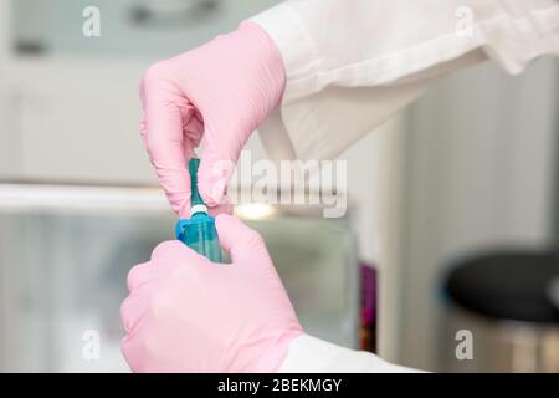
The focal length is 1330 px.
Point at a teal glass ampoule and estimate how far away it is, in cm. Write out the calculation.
Location: (199, 223)
Edge pixels: (190, 159), (210, 260)
Size in the image = √((210 - 190)² + (260 - 159)²) = 103 px
True size ≈ 7.0 cm
Distance from the camera = focal length × true size / size in the image = 1330 × 7.0 / 103 = 90.4 cm
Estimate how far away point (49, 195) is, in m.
1.270
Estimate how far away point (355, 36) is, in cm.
108.4
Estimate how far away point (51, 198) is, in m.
1.271
